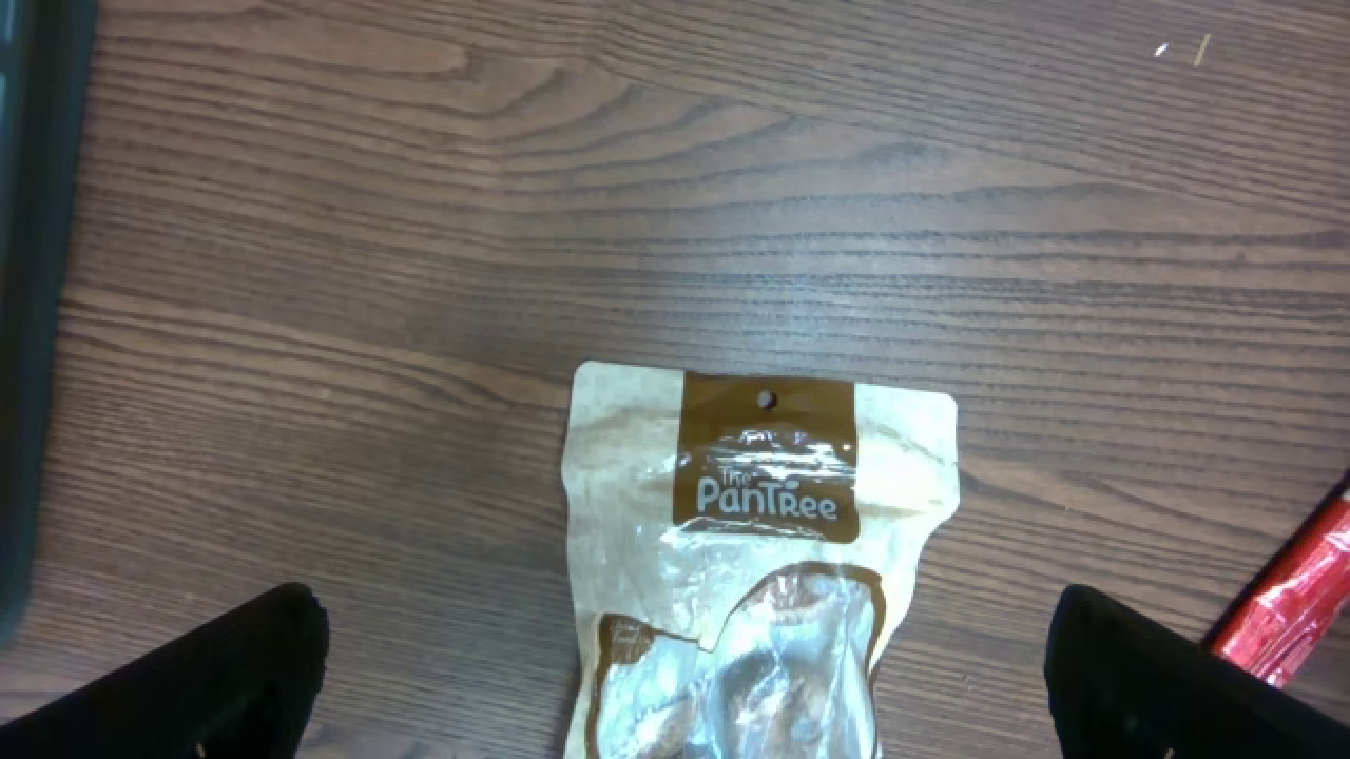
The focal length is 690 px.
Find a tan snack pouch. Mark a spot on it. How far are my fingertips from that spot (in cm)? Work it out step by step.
Where the fingertips would meet: at (671, 624), depth ≈ 9.5 cm
Tan snack pouch: at (766, 485), depth ≈ 26.0 cm
Ahead = object depth - fingertip depth = 26.0 - 9.5 = 16.5 cm
Right of the fingertips ≈ 3.5 cm
Down from the fingertips ≈ 0.6 cm
Straight-line distance = sqrt(ahead^2 + right^2 + down^2) = sqrt(16.5^2 + 3.5^2 + 0.6^2) = 16.9 cm
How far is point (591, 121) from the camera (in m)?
0.27
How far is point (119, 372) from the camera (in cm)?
27.2
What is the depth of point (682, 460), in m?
0.26
